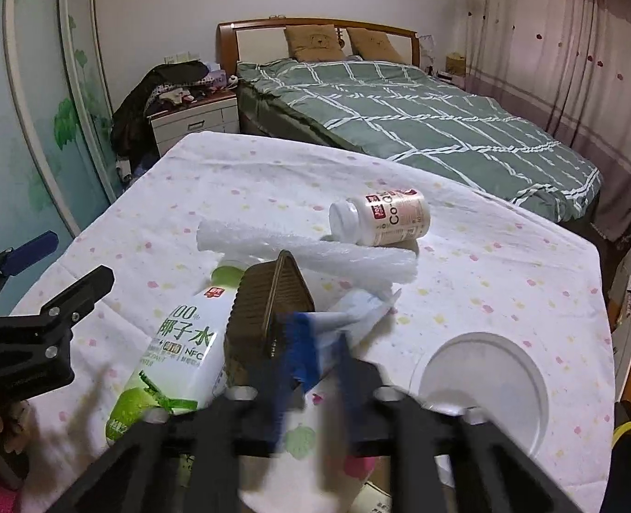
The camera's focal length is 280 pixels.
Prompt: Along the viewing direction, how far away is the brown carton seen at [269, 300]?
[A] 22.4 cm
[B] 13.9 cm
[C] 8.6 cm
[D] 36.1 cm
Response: B

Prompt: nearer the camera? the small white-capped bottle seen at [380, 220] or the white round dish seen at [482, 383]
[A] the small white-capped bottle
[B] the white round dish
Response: B

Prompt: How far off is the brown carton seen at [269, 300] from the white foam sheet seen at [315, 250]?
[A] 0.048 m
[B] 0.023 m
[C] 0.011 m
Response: A

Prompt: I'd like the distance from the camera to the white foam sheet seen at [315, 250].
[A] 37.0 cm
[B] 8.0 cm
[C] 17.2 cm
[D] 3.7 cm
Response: C

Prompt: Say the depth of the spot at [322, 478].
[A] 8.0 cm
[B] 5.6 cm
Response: A

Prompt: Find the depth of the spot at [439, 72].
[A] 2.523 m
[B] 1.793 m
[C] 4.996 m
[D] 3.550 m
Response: A

